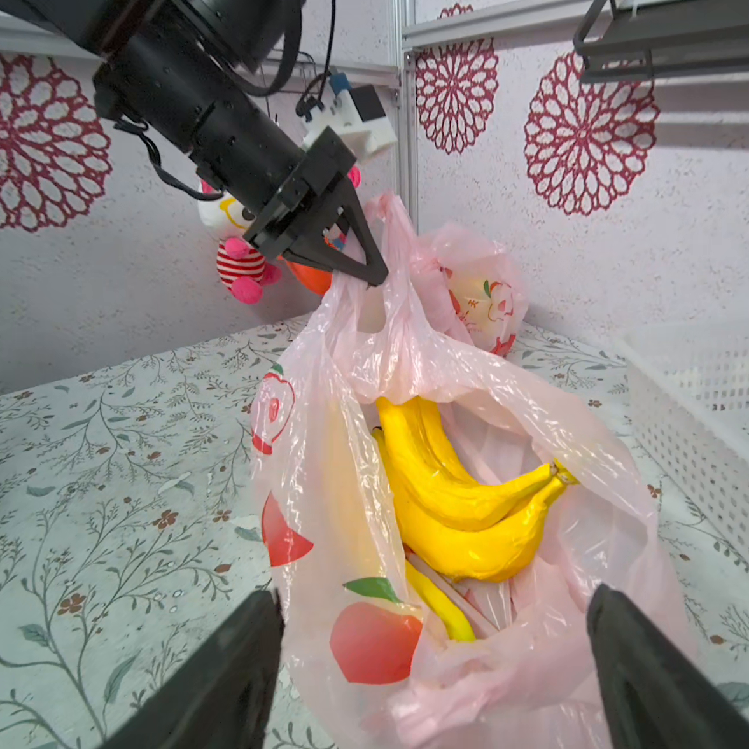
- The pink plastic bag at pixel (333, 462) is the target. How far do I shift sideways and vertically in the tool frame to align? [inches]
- Go 3 in left and 3 in down.
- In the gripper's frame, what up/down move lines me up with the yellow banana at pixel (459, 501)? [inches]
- Shift 4 in down.
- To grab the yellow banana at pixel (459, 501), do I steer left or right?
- Right.
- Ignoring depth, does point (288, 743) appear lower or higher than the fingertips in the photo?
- Point (288, 743) is lower in the photo.
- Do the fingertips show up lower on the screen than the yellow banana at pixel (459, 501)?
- Yes.
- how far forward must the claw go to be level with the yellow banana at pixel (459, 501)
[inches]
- Approx. 6 in.
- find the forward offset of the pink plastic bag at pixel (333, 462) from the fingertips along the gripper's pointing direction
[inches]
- That'd be 6 in.
